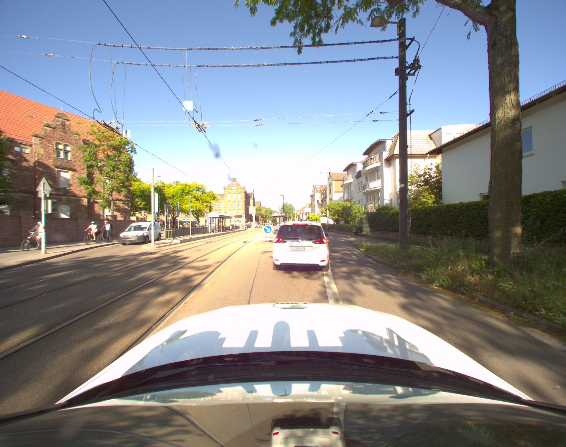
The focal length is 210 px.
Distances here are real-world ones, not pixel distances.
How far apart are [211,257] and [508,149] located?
33.8ft

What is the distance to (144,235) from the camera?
56.3ft

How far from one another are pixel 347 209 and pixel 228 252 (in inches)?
834

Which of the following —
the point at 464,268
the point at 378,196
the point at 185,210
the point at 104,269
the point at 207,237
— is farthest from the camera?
the point at 185,210

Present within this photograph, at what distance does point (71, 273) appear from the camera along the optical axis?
23.6 ft

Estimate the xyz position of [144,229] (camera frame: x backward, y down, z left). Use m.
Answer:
(-19.54, 0.64, 13.18)

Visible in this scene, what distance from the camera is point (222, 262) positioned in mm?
8744

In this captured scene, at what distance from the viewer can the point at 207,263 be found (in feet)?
27.6

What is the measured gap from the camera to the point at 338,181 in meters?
49.7

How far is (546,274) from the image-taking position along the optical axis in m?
3.80

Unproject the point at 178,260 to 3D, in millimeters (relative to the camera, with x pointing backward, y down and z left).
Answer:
(-9300, 1645, 4782)

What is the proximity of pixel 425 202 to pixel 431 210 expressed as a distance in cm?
634

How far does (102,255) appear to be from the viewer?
11.2 m

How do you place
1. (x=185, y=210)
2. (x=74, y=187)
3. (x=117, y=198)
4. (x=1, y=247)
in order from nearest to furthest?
1. (x=1, y=247)
2. (x=74, y=187)
3. (x=117, y=198)
4. (x=185, y=210)

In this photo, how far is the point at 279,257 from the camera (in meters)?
6.43

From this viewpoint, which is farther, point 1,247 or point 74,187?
point 74,187

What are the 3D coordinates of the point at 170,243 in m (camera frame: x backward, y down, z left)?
(-16.27, 1.64, 8.93)

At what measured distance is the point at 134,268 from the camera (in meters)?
7.73

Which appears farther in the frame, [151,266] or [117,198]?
[117,198]

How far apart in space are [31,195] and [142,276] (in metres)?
37.3

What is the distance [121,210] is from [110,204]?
19.1ft

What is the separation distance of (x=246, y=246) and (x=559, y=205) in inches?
551

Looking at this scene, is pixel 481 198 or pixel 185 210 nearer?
pixel 481 198
